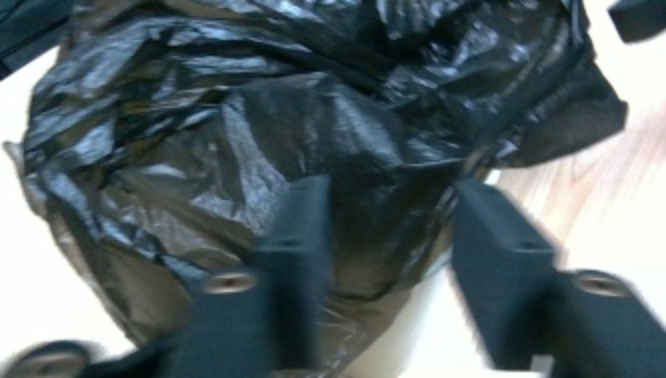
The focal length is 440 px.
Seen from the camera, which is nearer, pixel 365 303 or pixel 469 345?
pixel 365 303

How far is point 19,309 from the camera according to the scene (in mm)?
275

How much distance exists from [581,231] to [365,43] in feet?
0.65

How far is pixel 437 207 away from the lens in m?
0.12

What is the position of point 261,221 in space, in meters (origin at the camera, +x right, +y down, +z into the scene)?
(-0.019, 0.009, 0.116)

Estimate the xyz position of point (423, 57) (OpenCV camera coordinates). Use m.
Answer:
(0.032, -0.047, 0.155)

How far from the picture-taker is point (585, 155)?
0.984 feet

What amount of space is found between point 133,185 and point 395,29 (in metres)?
0.10

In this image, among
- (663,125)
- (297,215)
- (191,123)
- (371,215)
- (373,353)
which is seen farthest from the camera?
(663,125)

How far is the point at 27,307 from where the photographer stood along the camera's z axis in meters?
0.28

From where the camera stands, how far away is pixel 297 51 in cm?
15.4

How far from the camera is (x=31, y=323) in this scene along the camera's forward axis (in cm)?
26.8

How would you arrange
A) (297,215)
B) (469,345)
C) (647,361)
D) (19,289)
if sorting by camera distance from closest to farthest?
(647,361)
(297,215)
(469,345)
(19,289)

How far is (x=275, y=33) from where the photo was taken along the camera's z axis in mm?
155

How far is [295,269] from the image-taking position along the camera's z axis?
2.99 inches

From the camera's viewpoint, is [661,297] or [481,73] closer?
[481,73]

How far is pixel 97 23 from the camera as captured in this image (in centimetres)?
16.0

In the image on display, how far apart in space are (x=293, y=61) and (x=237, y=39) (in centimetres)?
2.1

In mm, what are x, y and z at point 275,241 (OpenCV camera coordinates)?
(-10, 9, 79)

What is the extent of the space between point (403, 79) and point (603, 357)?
11.4cm

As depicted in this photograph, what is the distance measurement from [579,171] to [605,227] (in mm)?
45

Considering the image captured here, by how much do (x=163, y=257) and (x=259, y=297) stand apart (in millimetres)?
75

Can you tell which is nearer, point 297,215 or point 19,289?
point 297,215
